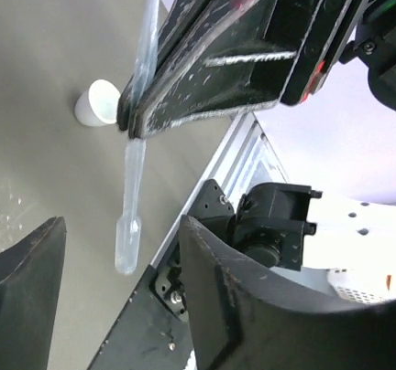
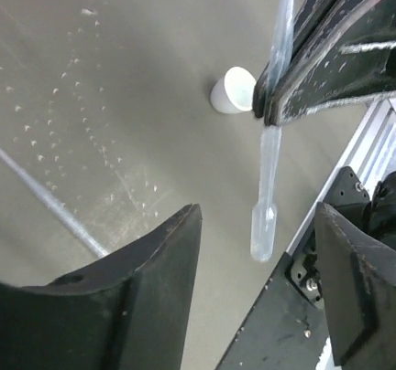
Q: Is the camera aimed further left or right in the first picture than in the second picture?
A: right
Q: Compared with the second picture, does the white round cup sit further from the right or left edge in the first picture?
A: right
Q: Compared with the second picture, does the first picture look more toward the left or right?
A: right
